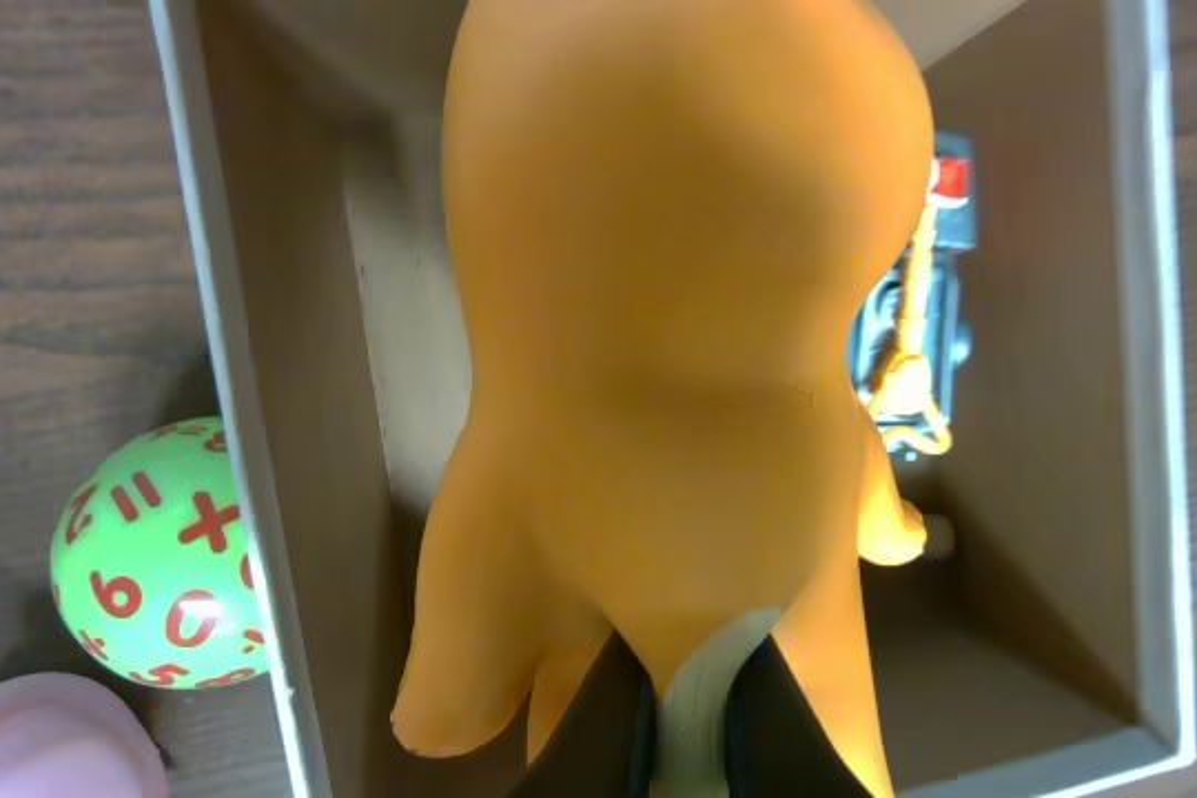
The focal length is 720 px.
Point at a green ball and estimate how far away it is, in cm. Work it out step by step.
Position in the image: (154, 588)
Edge pixels: (130, 444), (171, 688)
Size in the image = √((171 - 130)² + (688 - 444)²) = 247 px
True size ≈ 5.6 cm
Depth = focal length · true size / size in the image = 720 · 5.6 / 247 = 16.3 cm
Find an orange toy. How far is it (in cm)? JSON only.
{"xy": [686, 158], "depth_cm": 6.7}
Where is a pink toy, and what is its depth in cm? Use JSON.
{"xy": [56, 739], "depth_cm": 17.7}
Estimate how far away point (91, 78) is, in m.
0.199
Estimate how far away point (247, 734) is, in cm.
21.9
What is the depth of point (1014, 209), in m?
0.181
